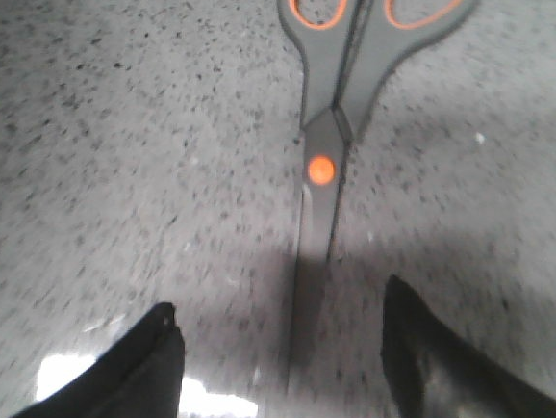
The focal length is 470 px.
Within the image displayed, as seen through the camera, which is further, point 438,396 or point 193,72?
point 193,72

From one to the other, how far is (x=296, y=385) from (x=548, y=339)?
0.094 metres

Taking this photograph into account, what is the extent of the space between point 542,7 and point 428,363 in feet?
0.568

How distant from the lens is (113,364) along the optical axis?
85 millimetres

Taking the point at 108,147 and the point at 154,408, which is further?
the point at 108,147

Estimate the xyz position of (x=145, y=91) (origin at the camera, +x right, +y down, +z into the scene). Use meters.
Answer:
(-0.053, -0.047, 0.190)

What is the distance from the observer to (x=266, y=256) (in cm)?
18.1

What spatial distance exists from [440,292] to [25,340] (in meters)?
0.155

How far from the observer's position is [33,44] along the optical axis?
0.193 m

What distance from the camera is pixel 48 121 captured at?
189 millimetres

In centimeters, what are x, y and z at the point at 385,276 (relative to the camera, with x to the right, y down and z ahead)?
(4.1, 2.6, 18.0)

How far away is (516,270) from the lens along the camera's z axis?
0.591ft

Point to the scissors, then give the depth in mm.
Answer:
[335,129], 180 mm

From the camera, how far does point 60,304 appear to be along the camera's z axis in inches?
7.05

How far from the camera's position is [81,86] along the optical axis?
0.626 ft

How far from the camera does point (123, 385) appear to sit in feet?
0.258

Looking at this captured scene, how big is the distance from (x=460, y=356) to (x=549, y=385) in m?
0.119
